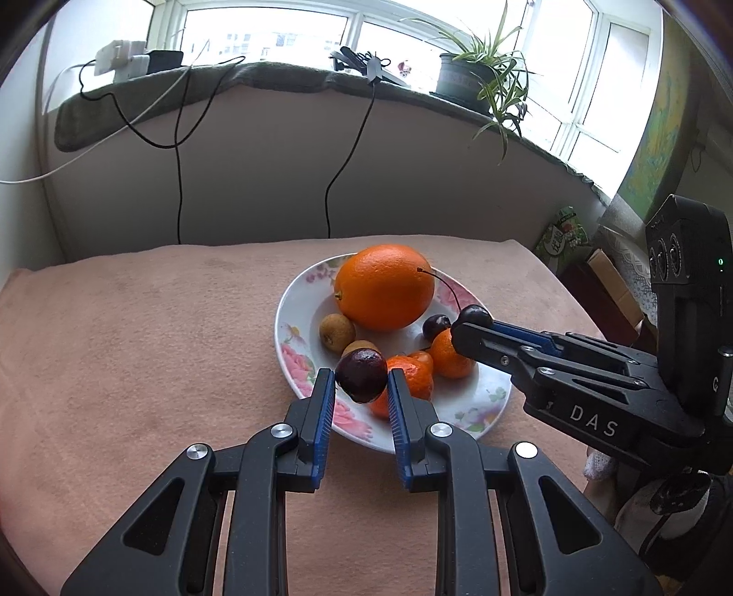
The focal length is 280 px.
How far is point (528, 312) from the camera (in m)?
0.304
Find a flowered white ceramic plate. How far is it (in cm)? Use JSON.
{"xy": [293, 361], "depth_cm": 16.2}
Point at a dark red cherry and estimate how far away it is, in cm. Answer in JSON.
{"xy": [361, 375], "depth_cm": 11.5}
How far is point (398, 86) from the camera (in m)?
0.329
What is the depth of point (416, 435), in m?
0.076
